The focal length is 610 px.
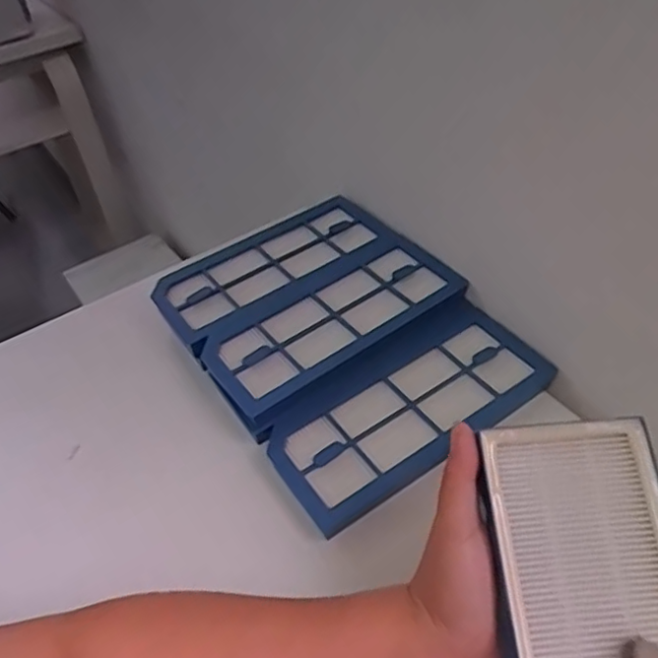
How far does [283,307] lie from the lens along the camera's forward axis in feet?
1.61

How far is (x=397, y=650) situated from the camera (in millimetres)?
278

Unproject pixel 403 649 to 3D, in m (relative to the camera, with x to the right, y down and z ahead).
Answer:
(0.034, 0.145, 0.278)

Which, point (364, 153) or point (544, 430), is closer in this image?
point (544, 430)

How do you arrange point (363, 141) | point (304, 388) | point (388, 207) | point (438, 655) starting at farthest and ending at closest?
point (388, 207) > point (363, 141) > point (304, 388) > point (438, 655)

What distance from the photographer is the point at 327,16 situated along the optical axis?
4.056 ft

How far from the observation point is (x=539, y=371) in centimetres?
44.7

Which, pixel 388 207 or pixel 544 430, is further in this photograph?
pixel 388 207

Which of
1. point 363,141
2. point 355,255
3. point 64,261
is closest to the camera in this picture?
point 355,255

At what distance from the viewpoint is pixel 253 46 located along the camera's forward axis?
45.96 inches

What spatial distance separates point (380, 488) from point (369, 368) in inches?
3.71

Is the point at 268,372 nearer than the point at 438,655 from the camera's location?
No

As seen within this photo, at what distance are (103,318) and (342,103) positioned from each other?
103.3cm

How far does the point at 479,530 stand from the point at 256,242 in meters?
0.35

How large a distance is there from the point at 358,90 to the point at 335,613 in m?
1.28

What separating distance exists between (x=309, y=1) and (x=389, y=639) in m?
1.21

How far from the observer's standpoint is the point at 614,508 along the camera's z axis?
0.29 metres

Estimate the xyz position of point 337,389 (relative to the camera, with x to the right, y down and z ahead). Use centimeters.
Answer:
(0.6, 4.4, 44.2)

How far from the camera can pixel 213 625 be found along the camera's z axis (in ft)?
0.97

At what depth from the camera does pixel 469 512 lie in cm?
28.8

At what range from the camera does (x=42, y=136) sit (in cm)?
161.7

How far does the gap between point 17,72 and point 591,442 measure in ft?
4.49

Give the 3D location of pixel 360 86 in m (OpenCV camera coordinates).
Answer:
(0.067, -0.527, 1.325)
